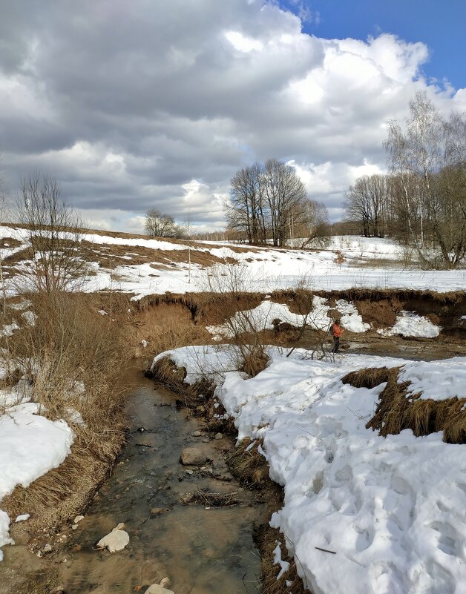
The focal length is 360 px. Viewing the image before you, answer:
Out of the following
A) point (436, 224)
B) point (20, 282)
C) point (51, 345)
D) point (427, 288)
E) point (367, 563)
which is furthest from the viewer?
point (436, 224)

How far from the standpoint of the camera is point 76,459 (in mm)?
6352

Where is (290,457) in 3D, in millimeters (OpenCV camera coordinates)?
(899, 2517, 5613)

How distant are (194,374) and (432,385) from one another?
7.41 meters

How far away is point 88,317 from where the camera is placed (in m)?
10.9

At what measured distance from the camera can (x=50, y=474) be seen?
5711mm

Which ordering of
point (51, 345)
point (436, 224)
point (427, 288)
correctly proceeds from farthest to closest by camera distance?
1. point (436, 224)
2. point (427, 288)
3. point (51, 345)

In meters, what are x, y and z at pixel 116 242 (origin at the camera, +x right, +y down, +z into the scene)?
(-10.01, -4.73, 30.95)

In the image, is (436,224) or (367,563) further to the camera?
(436,224)

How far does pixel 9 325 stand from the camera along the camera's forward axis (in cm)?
855

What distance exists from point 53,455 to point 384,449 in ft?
16.9

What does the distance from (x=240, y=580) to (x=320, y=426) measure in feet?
7.99

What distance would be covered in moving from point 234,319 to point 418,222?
20.8 m

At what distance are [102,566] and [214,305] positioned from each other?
11846 mm

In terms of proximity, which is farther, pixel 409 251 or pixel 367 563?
pixel 409 251

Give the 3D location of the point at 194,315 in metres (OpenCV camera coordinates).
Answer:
(-1.81, 0.88, 17.02)

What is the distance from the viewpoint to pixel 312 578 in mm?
3410

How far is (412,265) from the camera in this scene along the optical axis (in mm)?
24219

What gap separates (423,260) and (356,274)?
4864mm

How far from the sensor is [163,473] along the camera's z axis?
21.5 feet

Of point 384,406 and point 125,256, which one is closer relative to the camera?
point 384,406

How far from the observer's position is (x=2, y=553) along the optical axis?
440 centimetres

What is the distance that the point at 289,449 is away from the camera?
5.77 metres
